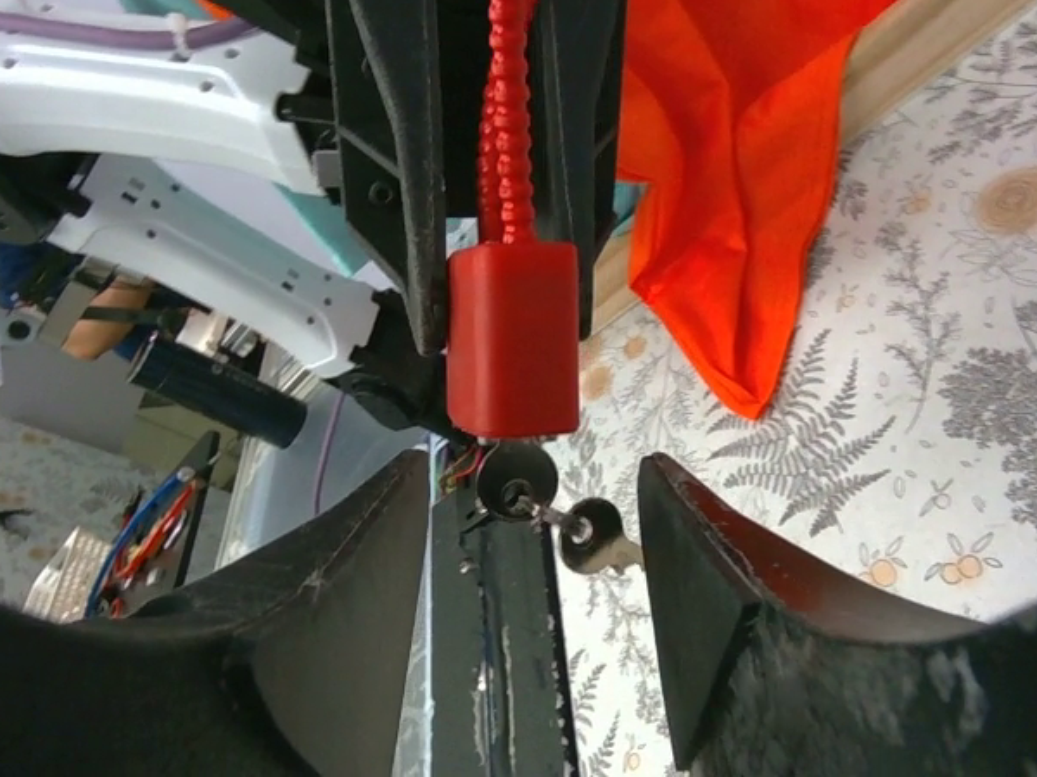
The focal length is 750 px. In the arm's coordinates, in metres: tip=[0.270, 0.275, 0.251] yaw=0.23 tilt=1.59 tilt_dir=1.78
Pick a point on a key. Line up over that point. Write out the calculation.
Key: at (583, 532)
Going straight down, the gripper lands at: (1004, 719)
Offset right in the image ≈ 0.013 m, after correcting for the viewing angle (in raw pixels, the point is left of the landing spot)
Offset up in the image ≈ -0.022 m, after correcting for the viewing angle (in raw pixels, the point is above the landing spot)
Image right, in the arm's axes = (cos(yaw), sin(yaw)) = (cos(0.23), sin(0.23)) = (0.974, 0.228)
Image up, in the arm's axes = (-sin(yaw), cos(yaw)) = (-0.228, 0.974)
Move = offset right * image right + offset up * image up = 0.013 * (0.974, 0.228) + (-0.022) * (-0.228, 0.974) = (0.018, -0.018) m
New position = tip + move = (0.270, 0.275) + (0.018, -0.018) = (0.288, 0.257) m
Distance to move = sqrt(0.018^2 + (-0.018)^2) = 0.025 m
Already lined up (within 0.02 m)? 0.025 >= 0.02, so no
